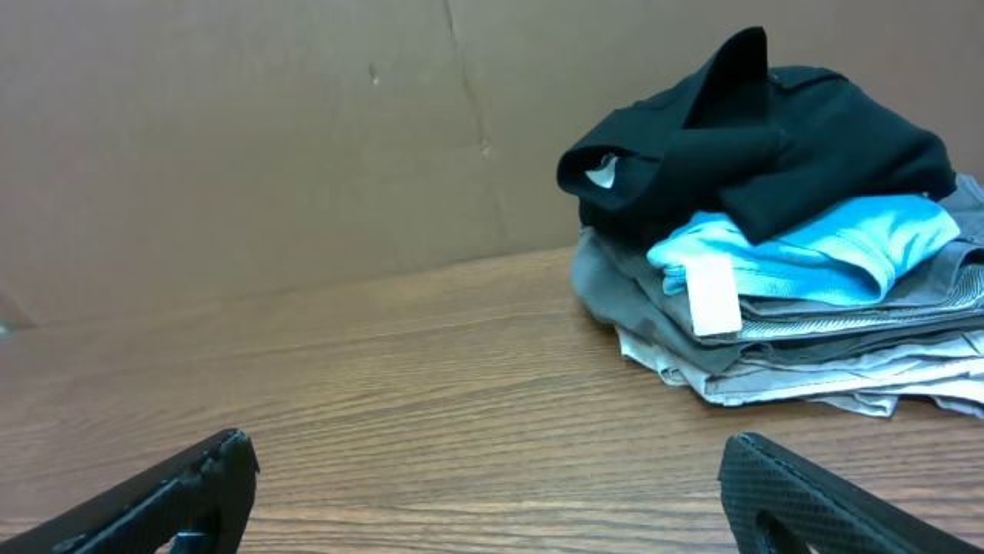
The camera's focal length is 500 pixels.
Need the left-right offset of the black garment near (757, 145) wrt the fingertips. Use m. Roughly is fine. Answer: 0.17 metres to the right.
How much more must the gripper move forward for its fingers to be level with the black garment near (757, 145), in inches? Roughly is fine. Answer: ~10 inches.
